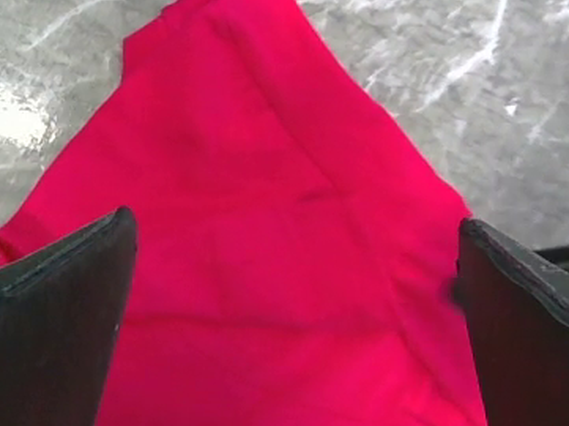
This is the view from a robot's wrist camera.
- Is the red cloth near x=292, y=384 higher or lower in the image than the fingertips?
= lower
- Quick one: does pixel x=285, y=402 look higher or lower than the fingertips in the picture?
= lower
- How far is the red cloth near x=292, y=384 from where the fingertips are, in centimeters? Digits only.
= 20
